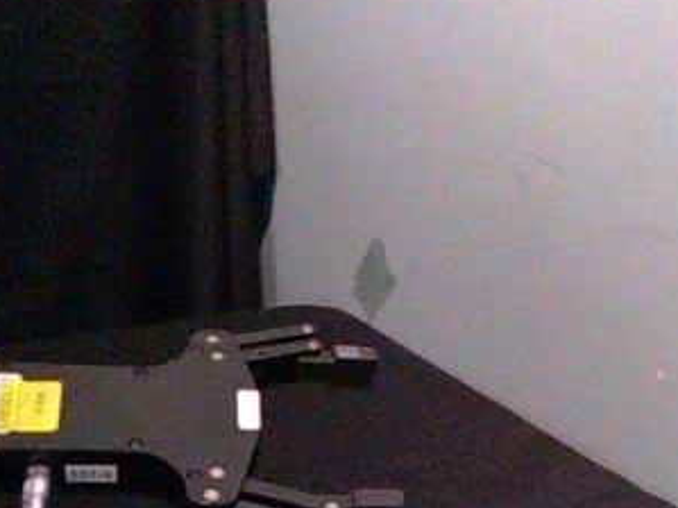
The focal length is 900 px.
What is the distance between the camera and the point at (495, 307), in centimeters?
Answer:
Maybe 65.9 centimeters.
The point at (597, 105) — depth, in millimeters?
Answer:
Approximately 548 millimeters.
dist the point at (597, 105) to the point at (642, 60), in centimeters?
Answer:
Roughly 4.4 centimeters in a straight line.
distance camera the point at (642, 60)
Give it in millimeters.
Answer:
The camera is 513 millimeters from the point at (642, 60).
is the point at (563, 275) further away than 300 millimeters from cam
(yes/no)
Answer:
Yes
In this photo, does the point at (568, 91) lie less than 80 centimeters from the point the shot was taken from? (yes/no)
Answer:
Yes
